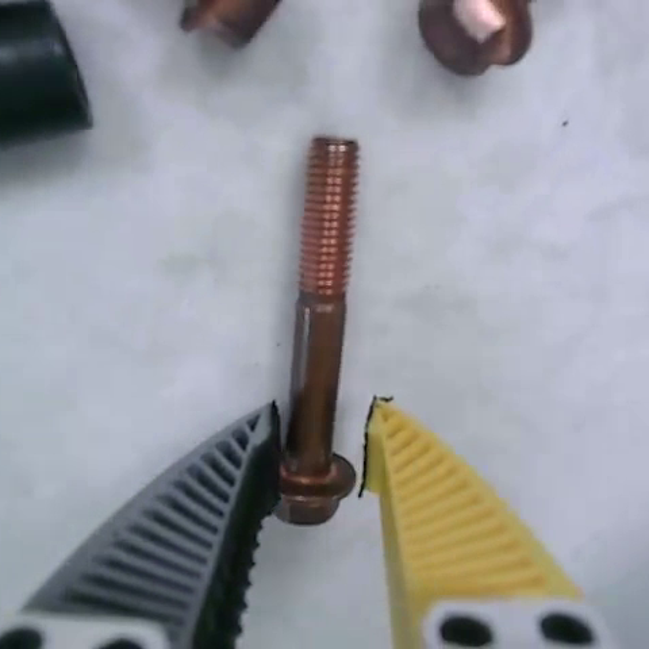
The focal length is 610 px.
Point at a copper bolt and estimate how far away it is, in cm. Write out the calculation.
Position in the image: (325, 296)
Endpoints: (312, 525), (347, 139)
Size in the image = √((347 - 312)² + (525 - 139)²) = 388 px
True size ≈ 7.9 cm
Distance = focal length × true size / size in the image = 610 × 7.9 / 388 = 12.4 cm
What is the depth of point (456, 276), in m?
0.136
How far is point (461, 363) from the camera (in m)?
0.144
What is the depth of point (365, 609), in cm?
16.8
